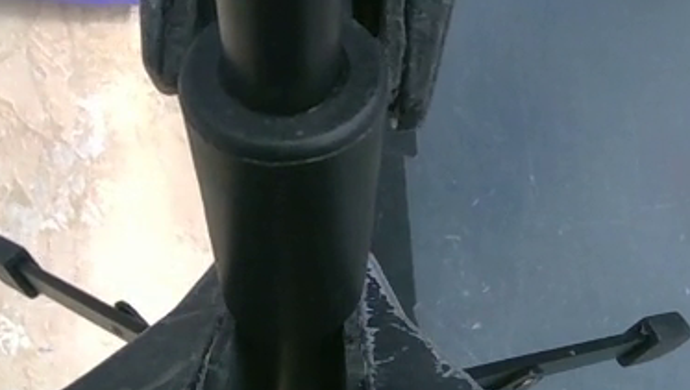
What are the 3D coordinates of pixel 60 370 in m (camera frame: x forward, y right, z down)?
(0.377, -0.133, 0.081)

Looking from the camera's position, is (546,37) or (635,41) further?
(635,41)

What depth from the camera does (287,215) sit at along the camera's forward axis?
7.7 centimetres

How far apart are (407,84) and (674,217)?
1.996 feet

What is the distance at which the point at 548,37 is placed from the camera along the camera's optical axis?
2.016ft

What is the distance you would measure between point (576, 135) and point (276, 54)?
569 millimetres

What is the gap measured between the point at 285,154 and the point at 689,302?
627 mm

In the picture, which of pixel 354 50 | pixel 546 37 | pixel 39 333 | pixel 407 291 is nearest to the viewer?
pixel 354 50

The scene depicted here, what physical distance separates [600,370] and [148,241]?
1.069 feet

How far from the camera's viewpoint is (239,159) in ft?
0.229

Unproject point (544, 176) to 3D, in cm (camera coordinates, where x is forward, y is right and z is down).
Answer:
(57.4, 14.4, -1.4)

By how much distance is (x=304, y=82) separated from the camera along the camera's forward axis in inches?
2.68

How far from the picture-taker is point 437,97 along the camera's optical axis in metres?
0.539

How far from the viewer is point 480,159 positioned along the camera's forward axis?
545 mm

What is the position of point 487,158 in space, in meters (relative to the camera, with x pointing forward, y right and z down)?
(0.549, 0.098, -0.026)

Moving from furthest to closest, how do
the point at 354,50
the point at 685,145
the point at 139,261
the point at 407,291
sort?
the point at 685,145, the point at 407,291, the point at 139,261, the point at 354,50

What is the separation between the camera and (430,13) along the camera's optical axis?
3.53 inches

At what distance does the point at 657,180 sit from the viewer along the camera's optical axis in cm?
64.5

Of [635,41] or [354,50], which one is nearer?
[354,50]

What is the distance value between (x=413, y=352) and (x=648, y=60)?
65.1 cm

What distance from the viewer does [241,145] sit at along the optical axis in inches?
2.71

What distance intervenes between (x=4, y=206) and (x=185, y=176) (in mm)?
94
